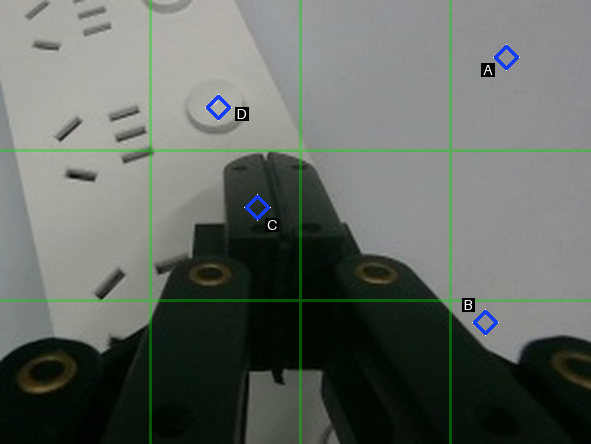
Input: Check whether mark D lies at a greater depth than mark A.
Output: no
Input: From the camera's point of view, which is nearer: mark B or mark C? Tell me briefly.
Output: Mark C.
